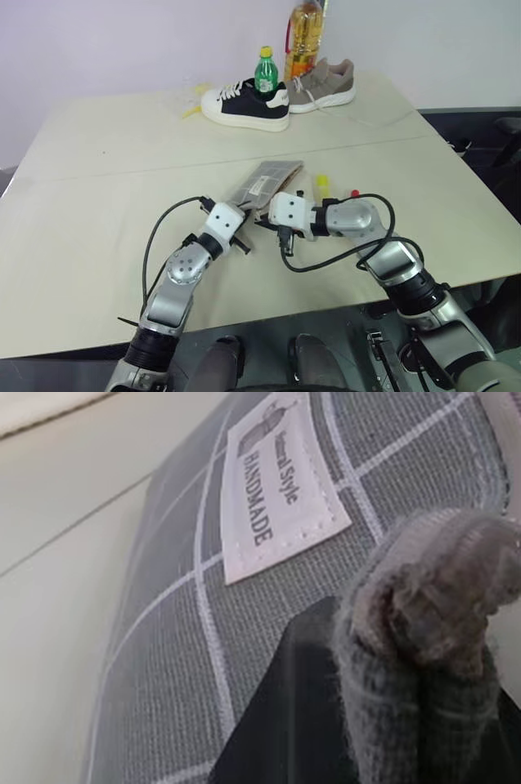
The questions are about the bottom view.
The surface at x=24, y=525 or the surface at x=47, y=683: which one is nearer the camera? Tell me briefly. That would be the surface at x=47, y=683.
What is the depth value of the surface at x=152, y=595? Tell me briefly. I'd estimate 15.0 centimeters.
Quick one: depth of the surface at x=483, y=615? Tell me briefly. Somewhere near 6.0 centimeters.
